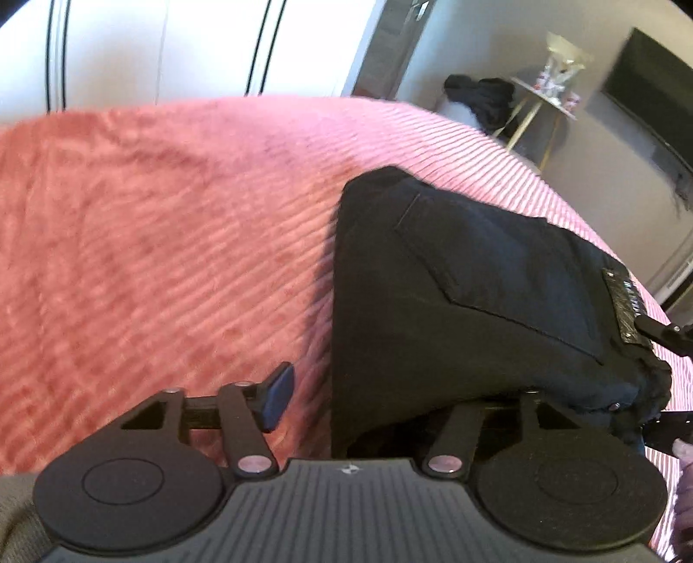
Estimate the true distance between the point at (x=129, y=87) and the pink bedspread at pixel (x=151, y=238). (in centimetres) approx. 114.4 centimetres
Estimate the true distance between the point at (x=531, y=132) and the point at (x=215, y=55). (in centimetres) approx. 178.4 centimetres
Estimate the true distance between the point at (x=267, y=138) and the point at (x=547, y=131). (in centimetres) approx. 191.6 centimetres
Estimate the true distance between the point at (x=380, y=4) and the point at (x=335, y=220). (in centimetres) approx. 142.7 centimetres
what is the distance from camera to the point at (x=129, y=87) minus the distance to the pink bedspread at pixel (x=151, y=238)
(in centimetres) approx. 61.8 centimetres
Which one is less deep in the scene, the point at (x=531, y=132) or the point at (x=335, y=220)? the point at (x=335, y=220)
depth from camera for the point at (x=547, y=131)
(in centimetres) approx. 156.5 centimetres
Which is the more distant of the point at (x=267, y=138) and the point at (x=380, y=4)? the point at (x=380, y=4)
